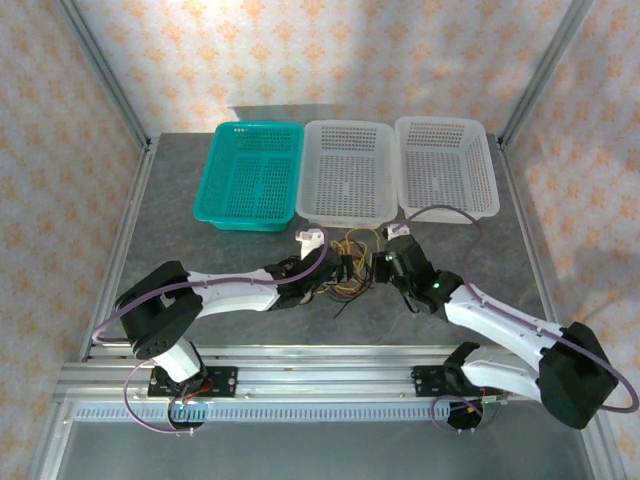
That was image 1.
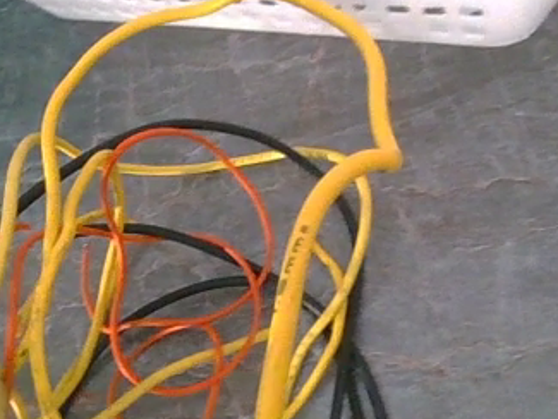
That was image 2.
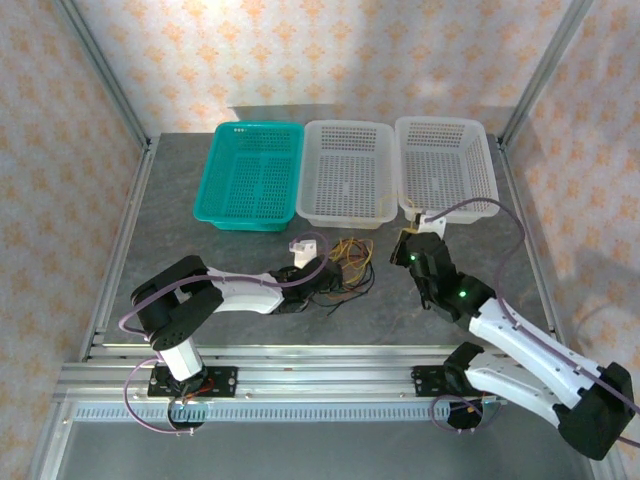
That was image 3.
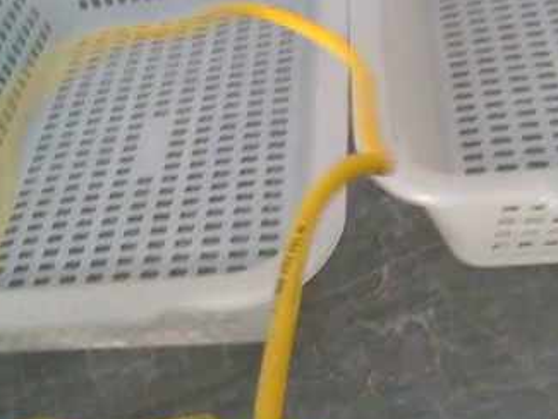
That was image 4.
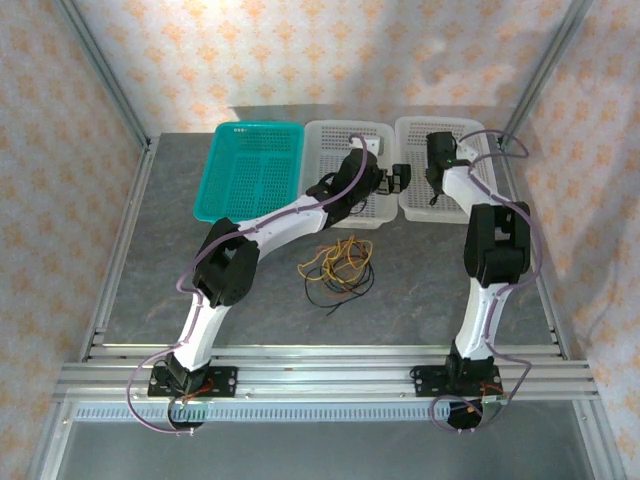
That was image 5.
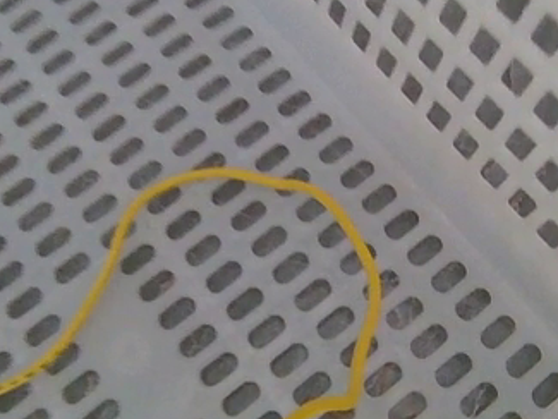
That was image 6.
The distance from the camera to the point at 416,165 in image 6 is 18.6 cm.
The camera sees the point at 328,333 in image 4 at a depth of 32.0 cm.
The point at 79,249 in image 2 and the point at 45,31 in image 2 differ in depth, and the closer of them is the point at 79,249 in image 2.
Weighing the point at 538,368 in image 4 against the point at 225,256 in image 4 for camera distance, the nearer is the point at 538,368 in image 4.
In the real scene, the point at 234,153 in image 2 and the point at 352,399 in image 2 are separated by 9.3 cm, point to point.
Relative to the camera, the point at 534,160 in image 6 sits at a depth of 15.8 cm.
